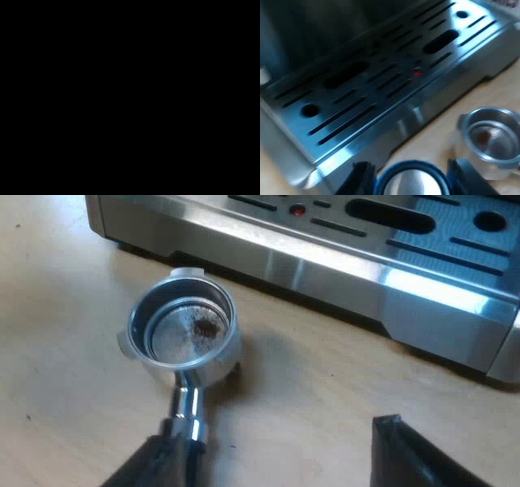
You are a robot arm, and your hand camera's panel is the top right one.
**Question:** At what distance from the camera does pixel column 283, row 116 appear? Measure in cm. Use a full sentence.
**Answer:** In this image, the depth of pixel column 283, row 116 is roughly 31.0 centimetres.

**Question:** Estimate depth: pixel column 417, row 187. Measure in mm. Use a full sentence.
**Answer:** Pixel column 417, row 187 appears at a camera distance of 96 millimetres.

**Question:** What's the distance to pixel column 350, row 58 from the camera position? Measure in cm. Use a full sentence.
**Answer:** In this image, the depth of pixel column 350, row 58 is roughly 36.4 centimetres.

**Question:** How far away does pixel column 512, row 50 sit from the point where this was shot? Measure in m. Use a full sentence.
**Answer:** Relative to the camera, pixel column 512, row 50 sits at a depth of 0.389 metres.

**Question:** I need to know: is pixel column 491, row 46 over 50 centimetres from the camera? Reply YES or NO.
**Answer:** NO.

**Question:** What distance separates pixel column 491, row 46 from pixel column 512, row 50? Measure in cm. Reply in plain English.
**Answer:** Straight-line distance, pixel column 491, row 46 to pixel column 512, row 50: 4.2 centimetres.

